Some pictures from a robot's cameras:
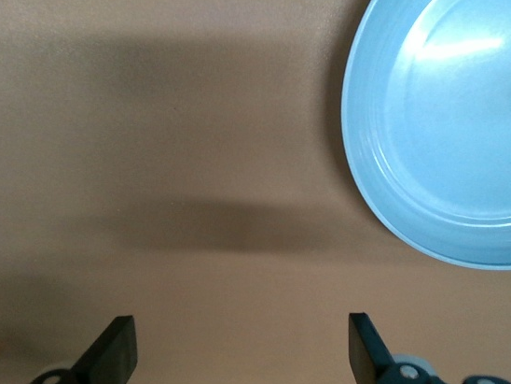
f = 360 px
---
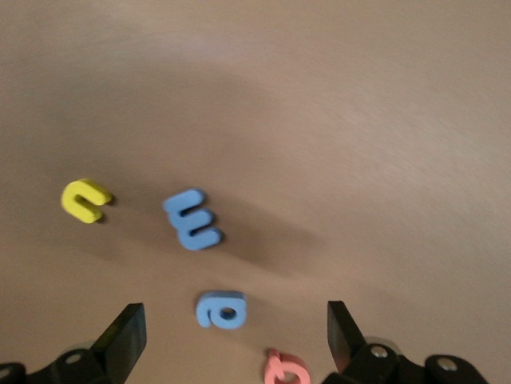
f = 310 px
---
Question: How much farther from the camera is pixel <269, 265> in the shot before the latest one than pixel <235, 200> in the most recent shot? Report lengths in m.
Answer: 0.050

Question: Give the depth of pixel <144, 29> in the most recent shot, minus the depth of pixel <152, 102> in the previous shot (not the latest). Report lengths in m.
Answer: -0.036

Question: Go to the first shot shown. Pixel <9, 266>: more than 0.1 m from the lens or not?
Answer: Yes

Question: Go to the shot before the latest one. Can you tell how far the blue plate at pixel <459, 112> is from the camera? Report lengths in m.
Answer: 0.196

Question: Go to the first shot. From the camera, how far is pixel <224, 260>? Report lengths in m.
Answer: 0.245

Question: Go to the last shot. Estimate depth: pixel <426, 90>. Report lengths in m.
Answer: 0.173

